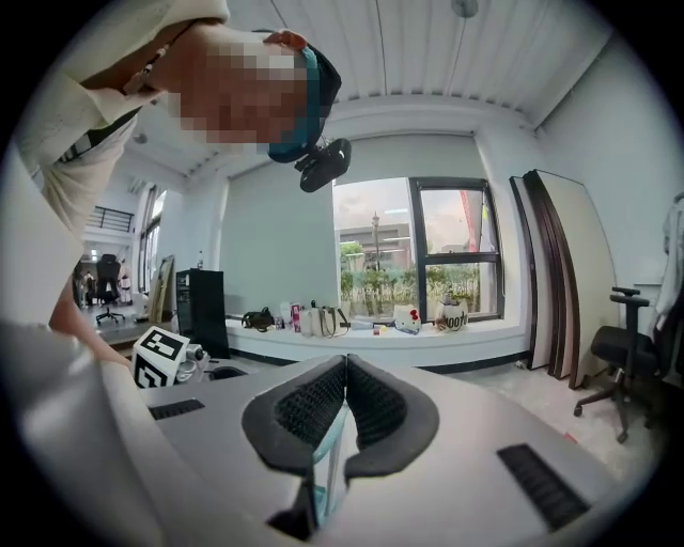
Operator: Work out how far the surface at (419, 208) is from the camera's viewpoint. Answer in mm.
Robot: 1756
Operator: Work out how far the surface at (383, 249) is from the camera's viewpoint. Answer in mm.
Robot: 1846
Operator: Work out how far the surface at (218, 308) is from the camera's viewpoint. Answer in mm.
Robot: 1496
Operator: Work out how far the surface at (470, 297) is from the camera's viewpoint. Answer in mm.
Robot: 1562
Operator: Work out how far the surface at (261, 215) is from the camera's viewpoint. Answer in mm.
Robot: 2175
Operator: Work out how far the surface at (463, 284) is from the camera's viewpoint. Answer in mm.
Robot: 1594
